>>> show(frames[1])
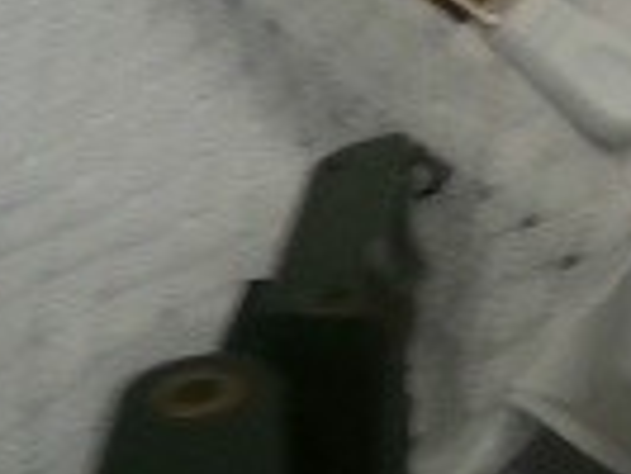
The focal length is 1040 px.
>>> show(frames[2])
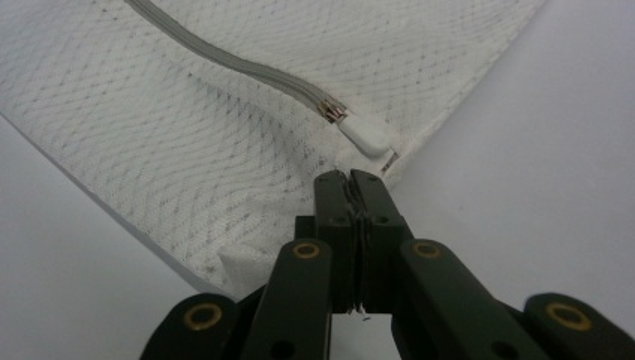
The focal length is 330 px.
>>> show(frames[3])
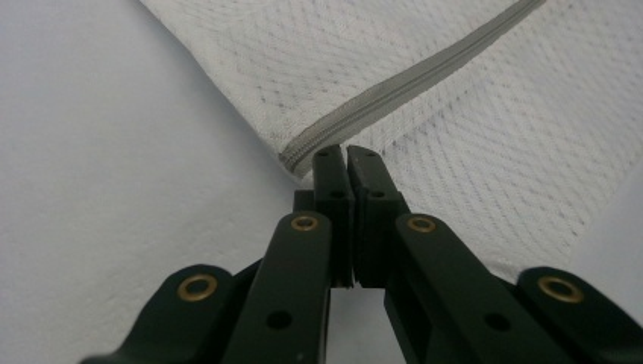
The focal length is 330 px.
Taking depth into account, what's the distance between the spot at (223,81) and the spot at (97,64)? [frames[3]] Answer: About 5.9 centimetres.
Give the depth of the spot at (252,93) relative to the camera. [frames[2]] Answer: About 15.1 centimetres.
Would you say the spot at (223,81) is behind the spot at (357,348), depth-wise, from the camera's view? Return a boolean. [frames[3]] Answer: True
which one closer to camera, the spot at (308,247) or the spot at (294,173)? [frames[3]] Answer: The spot at (308,247).
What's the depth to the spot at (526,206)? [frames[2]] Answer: About 14.9 centimetres.
